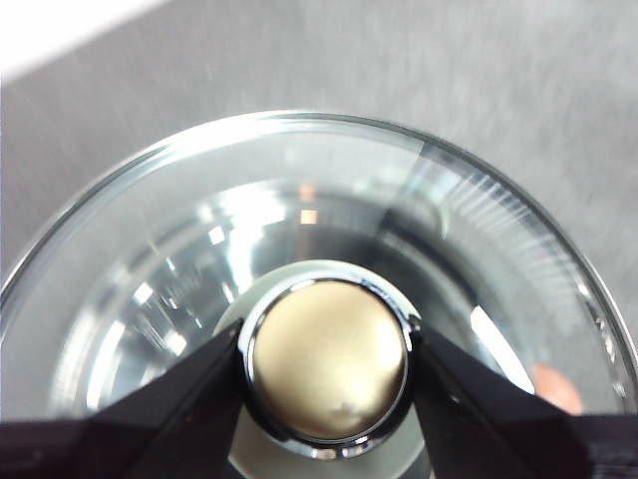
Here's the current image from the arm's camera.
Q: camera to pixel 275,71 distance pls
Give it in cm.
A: Approximately 50.8 centimetres.
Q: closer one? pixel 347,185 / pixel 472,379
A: Pixel 472,379.
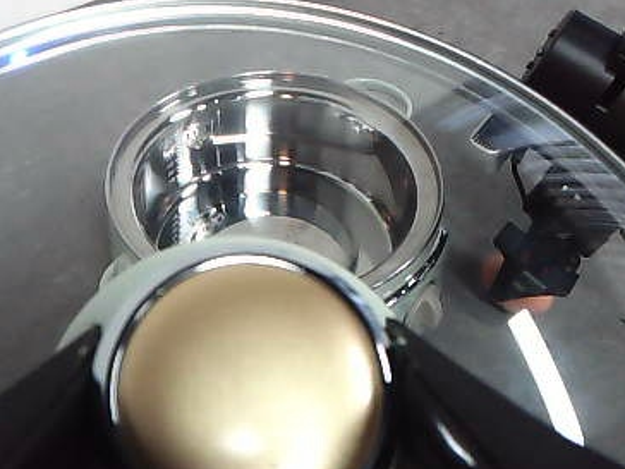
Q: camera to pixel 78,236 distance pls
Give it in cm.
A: Approximately 65.3 centimetres.
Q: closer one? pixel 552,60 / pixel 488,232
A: Pixel 552,60.
